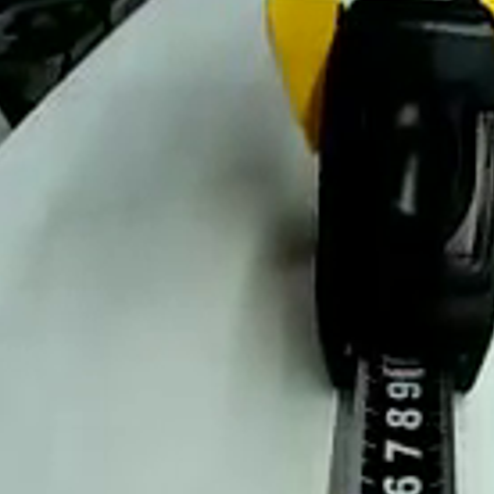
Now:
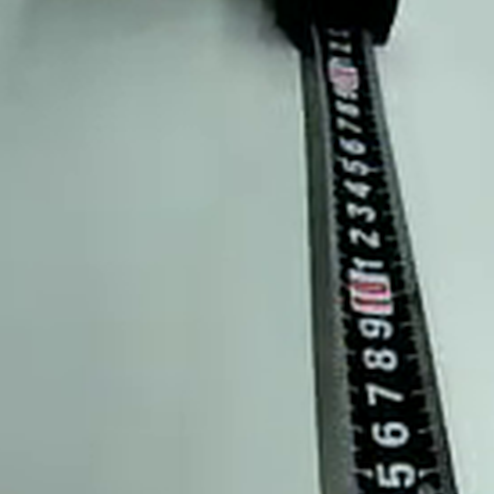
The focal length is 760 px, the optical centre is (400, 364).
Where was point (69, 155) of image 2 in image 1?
out of view
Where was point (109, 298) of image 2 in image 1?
out of view
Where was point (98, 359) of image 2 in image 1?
out of view
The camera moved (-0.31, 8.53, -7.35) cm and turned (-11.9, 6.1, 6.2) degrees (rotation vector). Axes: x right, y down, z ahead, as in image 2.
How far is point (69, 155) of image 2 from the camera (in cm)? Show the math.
In image 1: out of view, so can't triangulate
Depth ≈ 22.3 cm
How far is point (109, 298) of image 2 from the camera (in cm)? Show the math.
In image 1: out of view, so can't triangulate
Depth ≈ 19.1 cm
